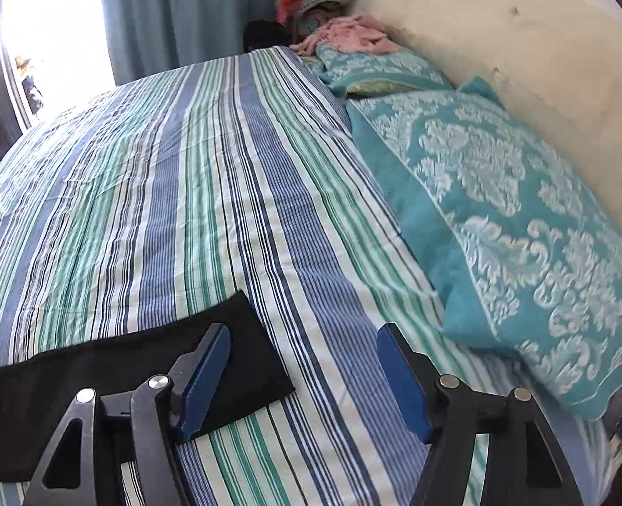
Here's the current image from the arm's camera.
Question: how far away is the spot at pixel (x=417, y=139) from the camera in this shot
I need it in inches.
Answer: approx. 15 inches

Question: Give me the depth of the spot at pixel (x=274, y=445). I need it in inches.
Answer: approx. 8 inches

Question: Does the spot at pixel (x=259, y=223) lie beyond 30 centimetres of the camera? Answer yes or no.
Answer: yes

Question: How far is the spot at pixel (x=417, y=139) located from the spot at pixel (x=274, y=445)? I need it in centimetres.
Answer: approx. 44 centimetres

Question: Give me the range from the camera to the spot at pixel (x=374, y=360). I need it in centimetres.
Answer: approx. 25 centimetres

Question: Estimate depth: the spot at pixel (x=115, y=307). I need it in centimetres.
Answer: approx. 27 centimetres

